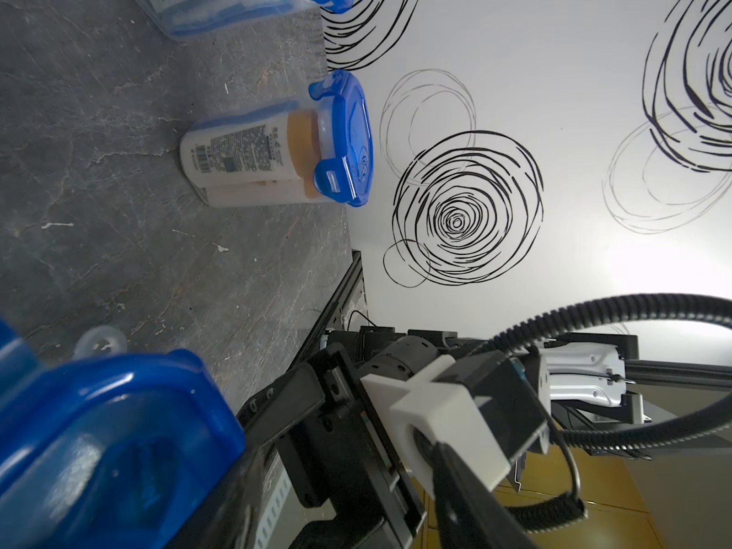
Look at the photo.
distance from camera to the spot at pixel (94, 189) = 18.0 cm
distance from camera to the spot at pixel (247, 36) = 33.4 cm
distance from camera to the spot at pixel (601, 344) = 35.7 cm
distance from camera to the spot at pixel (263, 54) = 36.6 cm
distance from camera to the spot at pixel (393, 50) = 59.4 cm
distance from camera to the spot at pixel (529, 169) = 63.3 cm
